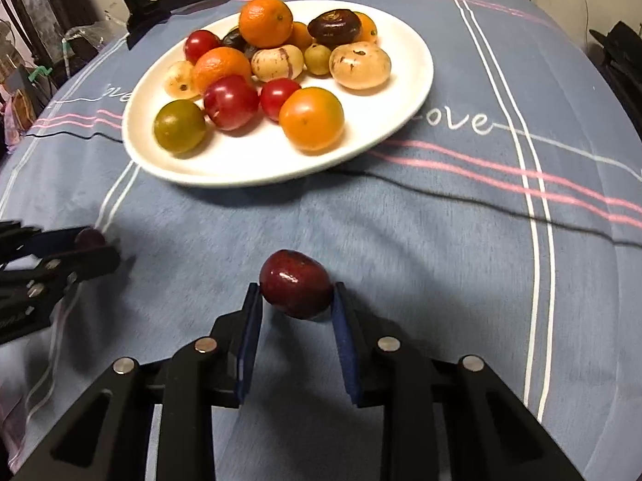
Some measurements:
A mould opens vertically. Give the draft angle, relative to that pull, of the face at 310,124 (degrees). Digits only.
36
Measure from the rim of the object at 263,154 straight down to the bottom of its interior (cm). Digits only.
2.9
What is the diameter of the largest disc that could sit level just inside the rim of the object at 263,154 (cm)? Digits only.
23.1
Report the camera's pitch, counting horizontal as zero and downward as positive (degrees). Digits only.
65
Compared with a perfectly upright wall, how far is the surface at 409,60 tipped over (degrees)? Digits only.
47
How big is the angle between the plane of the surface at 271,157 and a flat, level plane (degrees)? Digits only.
2
